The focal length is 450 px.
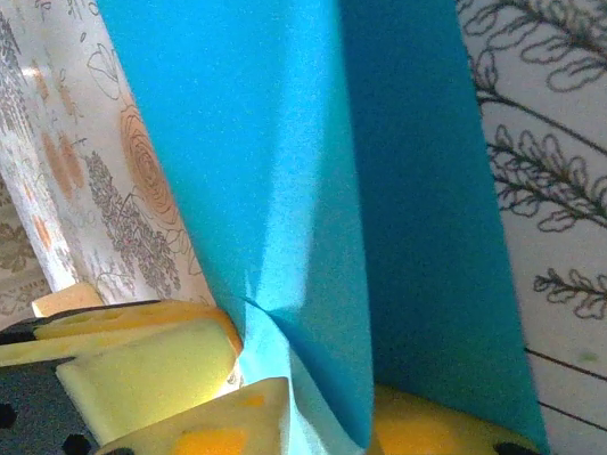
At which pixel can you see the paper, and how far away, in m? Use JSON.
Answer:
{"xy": [280, 127], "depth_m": 0.077}

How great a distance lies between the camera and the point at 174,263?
6.13 inches

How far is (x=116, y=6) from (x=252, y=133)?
5.8cm

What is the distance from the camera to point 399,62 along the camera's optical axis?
0.185 feet

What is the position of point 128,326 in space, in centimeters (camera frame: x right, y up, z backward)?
(-5.1, -2.9, -13.0)

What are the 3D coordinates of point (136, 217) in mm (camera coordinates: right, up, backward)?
(-64, 4, -171)

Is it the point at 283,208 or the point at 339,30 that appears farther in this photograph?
the point at 283,208

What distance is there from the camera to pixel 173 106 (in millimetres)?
108

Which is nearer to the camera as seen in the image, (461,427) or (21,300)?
(461,427)

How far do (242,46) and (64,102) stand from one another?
148 mm

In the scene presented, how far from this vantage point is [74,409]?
0.318ft

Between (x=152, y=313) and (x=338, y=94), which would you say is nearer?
(x=338, y=94)

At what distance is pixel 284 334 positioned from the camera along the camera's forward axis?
0.333ft

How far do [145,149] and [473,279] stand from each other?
0.363 feet

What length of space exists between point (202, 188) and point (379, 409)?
6.8 centimetres

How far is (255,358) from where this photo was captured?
0.404 ft

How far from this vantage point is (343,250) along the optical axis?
74 millimetres

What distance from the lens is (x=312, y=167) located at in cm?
7.4
